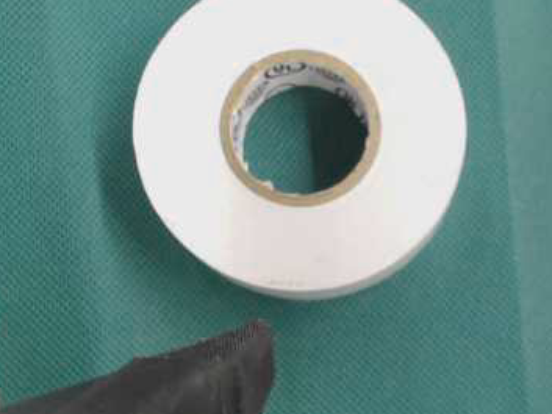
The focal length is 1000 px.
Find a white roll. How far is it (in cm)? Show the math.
Location: (274, 32)
Edge pixels: (184, 15), (419, 249)
Apparent span = √((419 − 184)² + (249 − 15)²) = 332 px
Physical span ≈ 7.6 cm
Distance = focal length × physical span / apparent span = 1000 × 7.6 / 332 = 22.9 cm
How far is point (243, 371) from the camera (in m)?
0.149
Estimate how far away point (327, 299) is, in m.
0.241
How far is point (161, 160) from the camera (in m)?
0.225
